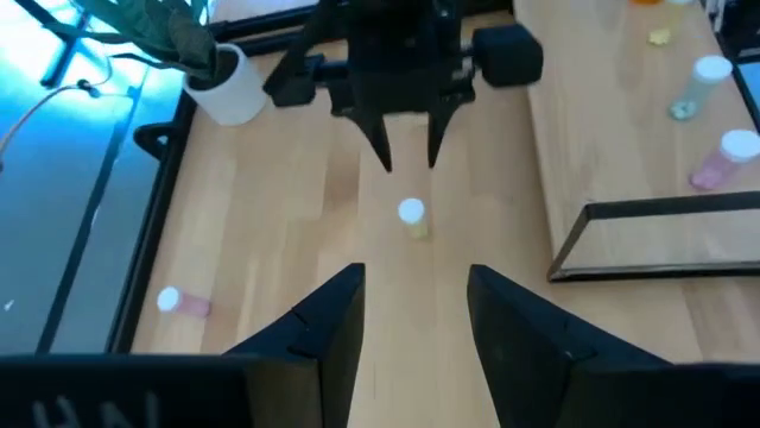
**Question:** If the larger white cap at (410, 207) started tipping sideways toward the small white bottle at (714, 67), which side of the larger white cap at (410, 207), right or left as the camera sees it, would need a brace?
**Answer:** right

**Question:** Which side of the larger white cap at (410, 207) is the midpoint between the larger white cap at (410, 207) and the small white bottle at (714, 67), left or right?
**Answer:** right

**Question:** Reading the photo row by row from the top, which of the small white bottle at (714, 67) or the larger white cap at (410, 207) would you reach first?
**Answer:** the small white bottle

